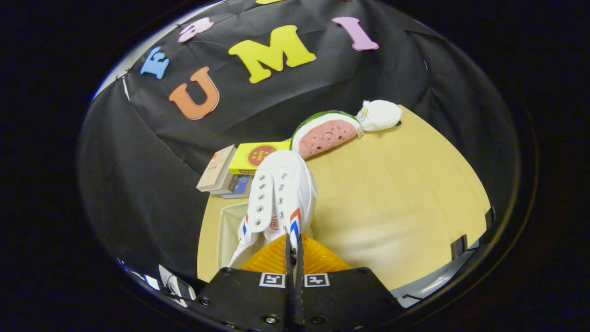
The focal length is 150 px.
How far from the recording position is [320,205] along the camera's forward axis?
439 mm

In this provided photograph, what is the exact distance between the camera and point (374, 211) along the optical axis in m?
0.35

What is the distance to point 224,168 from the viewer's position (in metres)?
0.61

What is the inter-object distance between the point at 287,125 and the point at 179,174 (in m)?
0.84

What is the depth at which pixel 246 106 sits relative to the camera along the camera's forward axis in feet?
2.32

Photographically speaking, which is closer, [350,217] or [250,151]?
[350,217]

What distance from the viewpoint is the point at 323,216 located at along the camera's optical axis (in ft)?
1.34

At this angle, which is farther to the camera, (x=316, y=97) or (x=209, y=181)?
(x=316, y=97)

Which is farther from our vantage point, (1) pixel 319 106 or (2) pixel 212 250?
(1) pixel 319 106

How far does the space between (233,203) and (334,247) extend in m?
0.48

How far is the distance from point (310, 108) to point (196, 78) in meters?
0.72

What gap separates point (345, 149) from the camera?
0.56 metres

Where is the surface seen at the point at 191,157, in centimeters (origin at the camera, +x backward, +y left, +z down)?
(-85.6, 77.2, -9.0)

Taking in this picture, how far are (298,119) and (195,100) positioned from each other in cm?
64.7

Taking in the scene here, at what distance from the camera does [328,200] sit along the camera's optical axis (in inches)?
17.28

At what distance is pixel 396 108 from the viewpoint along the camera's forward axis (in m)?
0.45

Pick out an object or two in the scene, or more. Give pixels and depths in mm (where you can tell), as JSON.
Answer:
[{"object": "watermelon-slice plush", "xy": [325, 136], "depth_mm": 521}, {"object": "white plush", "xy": [380, 115], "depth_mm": 474}, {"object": "white storage box", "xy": [224, 233], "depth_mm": 305}, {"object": "yellow box", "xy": [253, 157], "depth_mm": 605}, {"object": "white canvas shoe", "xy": [281, 193]}, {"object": "wooden table", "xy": [396, 198], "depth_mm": 339}]

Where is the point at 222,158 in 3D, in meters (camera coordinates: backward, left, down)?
(-0.661, 0.378, -0.059)
